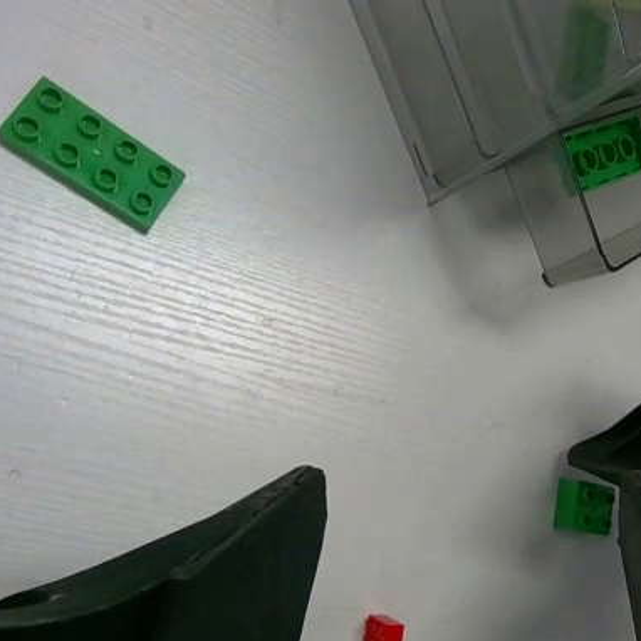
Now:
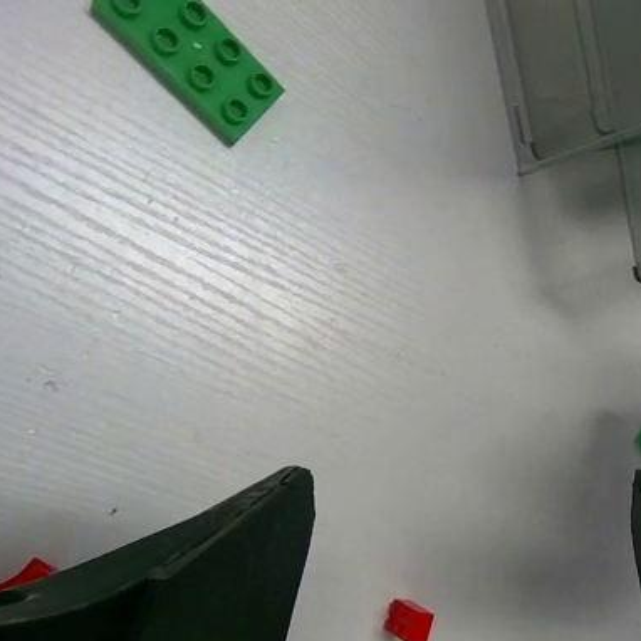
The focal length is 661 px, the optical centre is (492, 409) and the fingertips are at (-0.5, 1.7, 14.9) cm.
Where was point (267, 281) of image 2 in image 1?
[200, 346]
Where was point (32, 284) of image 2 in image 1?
out of view
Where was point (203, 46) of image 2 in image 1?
[103, 151]
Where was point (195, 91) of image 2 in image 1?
[102, 192]
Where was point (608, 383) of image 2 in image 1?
[551, 382]
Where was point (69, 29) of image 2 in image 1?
out of view
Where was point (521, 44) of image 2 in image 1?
[407, 86]
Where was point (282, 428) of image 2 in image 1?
[236, 476]
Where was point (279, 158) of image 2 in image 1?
[193, 235]
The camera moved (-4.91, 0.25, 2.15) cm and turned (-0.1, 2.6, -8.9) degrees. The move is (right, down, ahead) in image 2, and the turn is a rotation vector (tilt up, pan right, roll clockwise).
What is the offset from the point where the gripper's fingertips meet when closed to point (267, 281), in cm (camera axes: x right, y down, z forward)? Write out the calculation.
Same point in image 1: (200, 346)
Lens distortion: small
With the camera's turn undone = (200, 346) rotated by (0.1, -2.6, 8.9) degrees = (177, 296)
Disparity in x = 177 - 267 = -90 px
Pixels from centre = 177 - 492 = -315 px
Depth = (focal length * move right - pixels from centre * move ahead) / disparity = (661 * (-4.91) - (-315) * 2.15) / (-90) = (-3245.51 - (-677.25)) / (-90) = -2568.26 / (-90) = 28.5 cm
Right of the camera = (x - centre x) * depth / focal length = (267 - 492) * 28.5 / 661 = -9.7 cm
Down from the camera = (y - centre y) * depth / focal length = (281 - 409) * 28.5 / 661 = -5.5 cm
From the fingertips = (right, down, depth) - fingertips = (-9.7, -5.5, 28.5) - (-0.5, 1.7, 14.9) = (-9.2, -7.2, 13.6) cm
If I closed now, would that point be between the fingertips? no
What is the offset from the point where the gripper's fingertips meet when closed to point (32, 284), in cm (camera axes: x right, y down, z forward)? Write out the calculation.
Same point in image 1: out of view, so can't triangulate
Depth ~ 23.1 cm
Right of the camera ~ -16.3 cm
Down from the camera ~ -4.4 cm
From the fingertips = (right, down, depth) - fingertips = (-16.3, -4.4, 23.1) - (-0.5, 1.7, 14.9) = (-15.8, -6.1, 8.2) cm
If I closed now, would that point be between the fingertips? no
